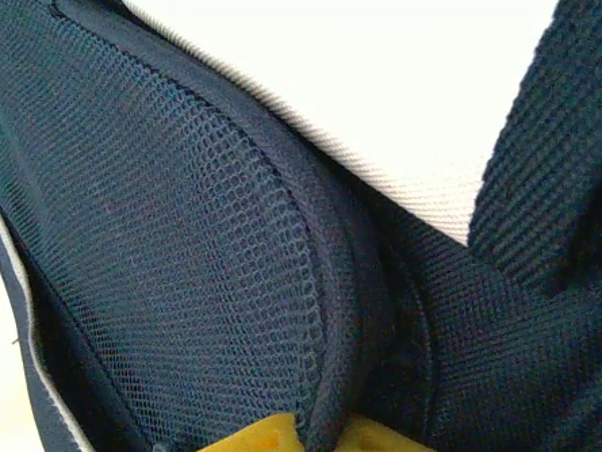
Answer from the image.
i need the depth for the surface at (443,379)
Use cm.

8.8cm

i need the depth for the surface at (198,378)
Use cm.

11.2cm

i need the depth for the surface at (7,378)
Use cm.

60.6cm

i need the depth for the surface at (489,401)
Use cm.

8.2cm

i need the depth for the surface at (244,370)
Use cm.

9.7cm

